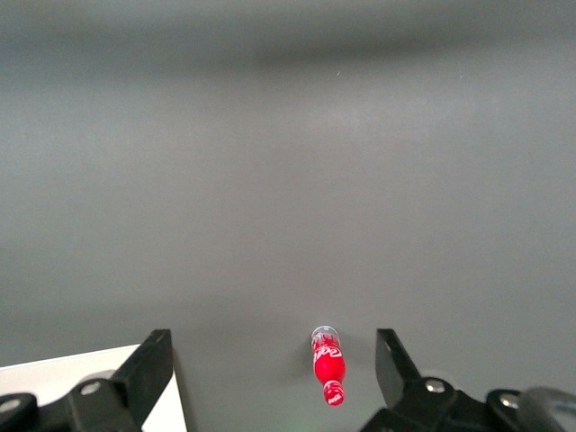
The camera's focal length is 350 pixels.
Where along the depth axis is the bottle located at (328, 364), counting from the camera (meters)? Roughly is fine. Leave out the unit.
0.55

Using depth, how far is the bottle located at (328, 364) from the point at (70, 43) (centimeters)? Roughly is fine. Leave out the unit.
71

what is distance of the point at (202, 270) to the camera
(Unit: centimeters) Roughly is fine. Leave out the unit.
66

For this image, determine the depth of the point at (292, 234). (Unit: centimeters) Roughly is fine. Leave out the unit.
66

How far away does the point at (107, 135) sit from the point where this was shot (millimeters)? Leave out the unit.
635

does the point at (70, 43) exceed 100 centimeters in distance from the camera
no

